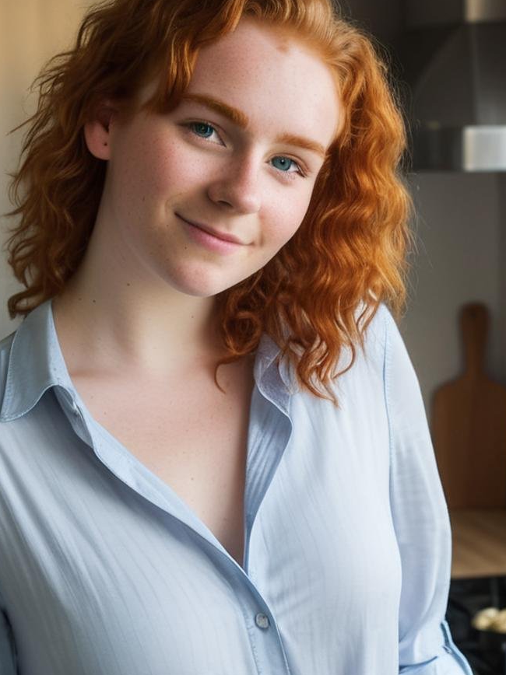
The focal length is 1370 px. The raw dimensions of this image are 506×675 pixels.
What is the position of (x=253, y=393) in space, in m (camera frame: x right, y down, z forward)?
(0.00, 0.05, 1.20)

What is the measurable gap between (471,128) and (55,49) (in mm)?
940

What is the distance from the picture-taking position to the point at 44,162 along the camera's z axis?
46.9 inches

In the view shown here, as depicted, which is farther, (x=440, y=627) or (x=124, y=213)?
(x=440, y=627)

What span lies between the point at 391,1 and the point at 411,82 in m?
0.53

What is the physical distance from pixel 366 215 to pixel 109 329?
259 millimetres

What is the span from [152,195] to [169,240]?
0.12 ft

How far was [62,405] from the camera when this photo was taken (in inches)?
43.2

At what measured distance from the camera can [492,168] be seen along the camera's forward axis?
7.32 feet

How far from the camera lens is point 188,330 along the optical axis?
3.89ft

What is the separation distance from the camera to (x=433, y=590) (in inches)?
49.9

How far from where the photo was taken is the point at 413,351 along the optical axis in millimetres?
2878

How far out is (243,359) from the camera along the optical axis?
1231mm

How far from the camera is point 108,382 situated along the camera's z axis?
3.75 ft

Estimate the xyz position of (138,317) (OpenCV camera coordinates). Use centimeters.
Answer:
(-10, -2, 115)

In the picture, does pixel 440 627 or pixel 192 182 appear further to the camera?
pixel 440 627

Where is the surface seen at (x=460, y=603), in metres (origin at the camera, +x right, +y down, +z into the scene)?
(0.32, 0.41, 2.10)

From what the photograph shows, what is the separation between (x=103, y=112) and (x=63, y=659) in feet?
1.44

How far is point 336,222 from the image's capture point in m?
1.24

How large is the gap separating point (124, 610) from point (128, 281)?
0.87 ft
